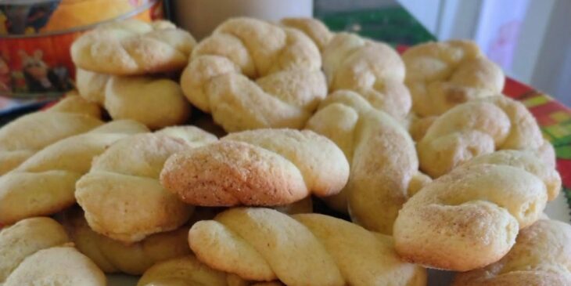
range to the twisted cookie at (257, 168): 30.2cm
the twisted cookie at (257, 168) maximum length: 7.0cm
